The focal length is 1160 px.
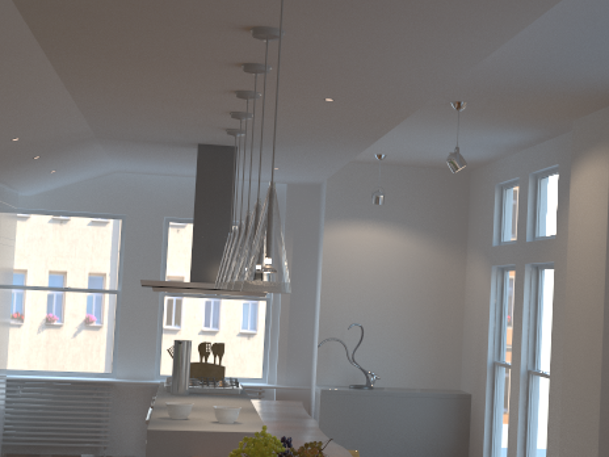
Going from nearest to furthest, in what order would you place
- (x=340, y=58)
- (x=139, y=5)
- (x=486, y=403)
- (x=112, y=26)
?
1. (x=139, y=5)
2. (x=112, y=26)
3. (x=340, y=58)
4. (x=486, y=403)

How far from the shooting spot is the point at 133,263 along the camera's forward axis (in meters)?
10.7

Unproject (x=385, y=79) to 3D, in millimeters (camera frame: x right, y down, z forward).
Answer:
(368, -677, 5284)

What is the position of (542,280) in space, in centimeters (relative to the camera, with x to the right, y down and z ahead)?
(176, 38, 850)

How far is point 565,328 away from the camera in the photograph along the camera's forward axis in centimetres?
717

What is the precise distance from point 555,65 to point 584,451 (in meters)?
2.41

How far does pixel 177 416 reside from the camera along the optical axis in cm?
629

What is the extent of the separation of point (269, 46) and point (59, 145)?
361cm

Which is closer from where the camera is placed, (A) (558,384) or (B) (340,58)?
(B) (340,58)

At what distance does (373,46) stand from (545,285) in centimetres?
426

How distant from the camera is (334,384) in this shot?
10.3 meters

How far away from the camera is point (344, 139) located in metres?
7.45

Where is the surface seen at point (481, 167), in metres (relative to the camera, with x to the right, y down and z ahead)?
(1.55, -0.54, 10.10)

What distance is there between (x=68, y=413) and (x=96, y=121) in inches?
156

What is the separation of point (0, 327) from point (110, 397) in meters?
1.38

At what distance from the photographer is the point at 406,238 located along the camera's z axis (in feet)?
34.1

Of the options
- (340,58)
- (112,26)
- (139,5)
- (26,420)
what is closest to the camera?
(139,5)

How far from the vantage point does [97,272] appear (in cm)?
1078

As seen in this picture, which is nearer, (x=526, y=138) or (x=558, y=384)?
(x=558, y=384)

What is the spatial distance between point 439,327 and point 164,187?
9.17ft

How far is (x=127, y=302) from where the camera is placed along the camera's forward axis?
1065 cm

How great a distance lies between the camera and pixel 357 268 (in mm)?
10327

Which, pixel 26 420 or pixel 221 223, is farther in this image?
pixel 26 420
